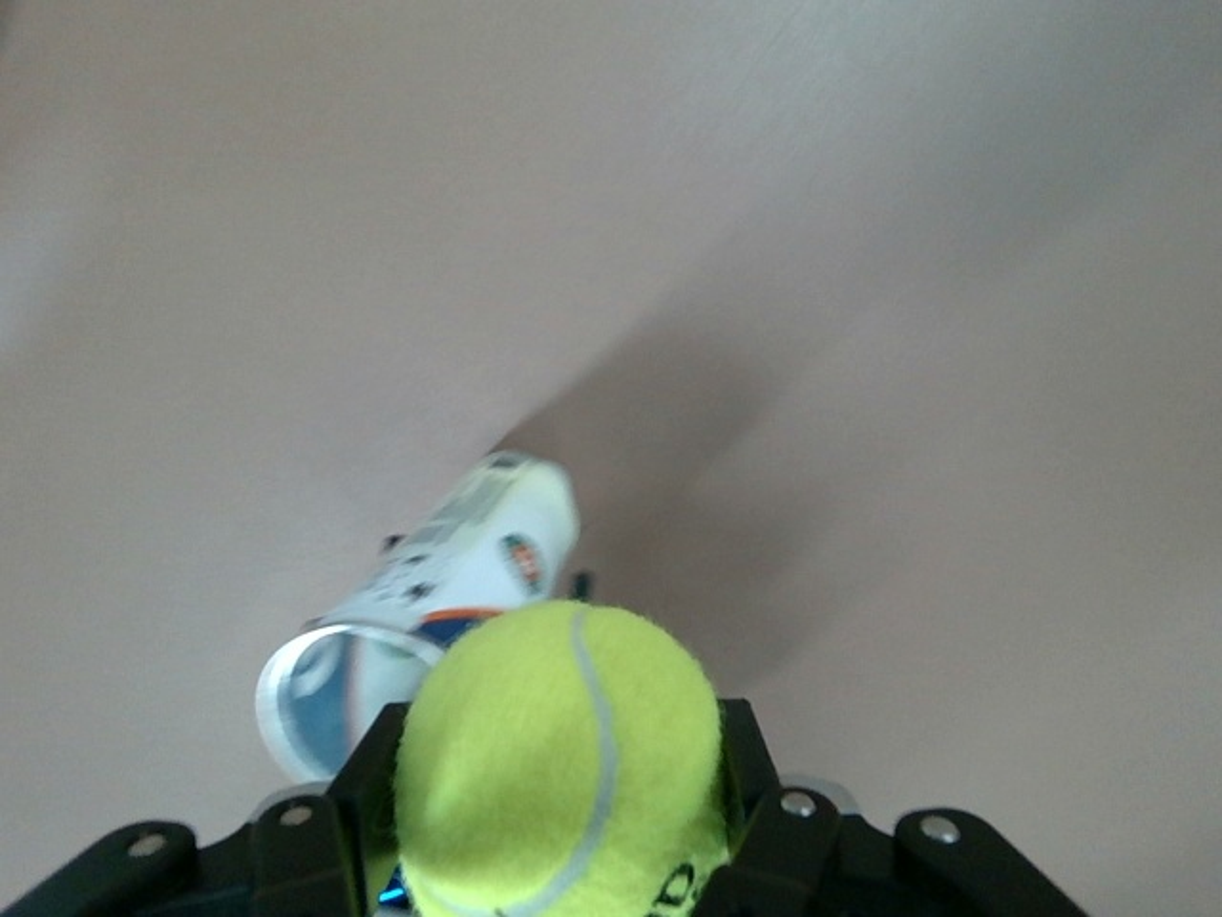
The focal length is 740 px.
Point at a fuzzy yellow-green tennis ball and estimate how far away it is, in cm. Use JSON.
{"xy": [558, 791], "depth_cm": 11.4}
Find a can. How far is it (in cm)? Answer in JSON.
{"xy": [493, 545], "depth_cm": 31.4}
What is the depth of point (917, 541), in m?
0.415
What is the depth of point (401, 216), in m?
0.397
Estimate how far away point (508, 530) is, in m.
0.330
